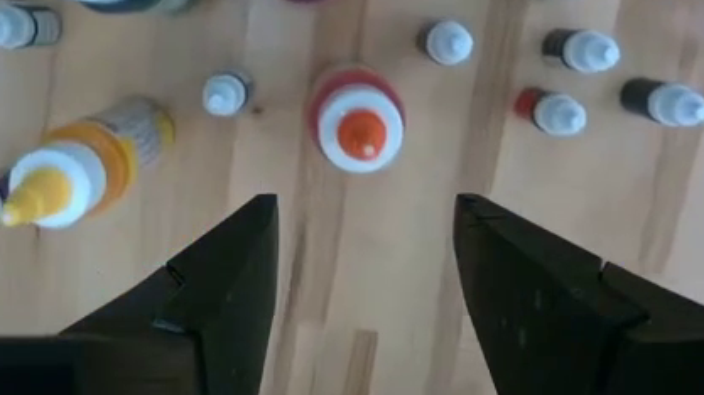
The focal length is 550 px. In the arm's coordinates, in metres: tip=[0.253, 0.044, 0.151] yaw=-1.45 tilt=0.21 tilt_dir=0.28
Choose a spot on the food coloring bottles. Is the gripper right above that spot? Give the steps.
Food coloring bottles: at (360, 120)
Spot straight below the gripper: (365, 162)
Error right in the picture: about -0.002 m
Error up in the picture: about 0.012 m
Picture right, in the arm's axes = (cos(yaw), sin(yaw)) = (cos(-1.45), sin(-1.45)) = (0.121, -0.993)
Picture up, in the arm's axes = (-sin(yaw), cos(yaw)) = (0.993, 0.121)
Move = error right * picture right + error up * picture up = -0.002 * (0.121, -0.993) + 0.012 * (0.993, 0.121) = (0.012, 0.003) m
Target = tip + move = (0.253, 0.044) + (0.012, 0.003) = (0.265, 0.047) m
Length of the move = sqrt(0.012^2 + 0.003^2) = 0.012 m
Lined up (within 0.02 m)? 0.012 < 0.02, so yes
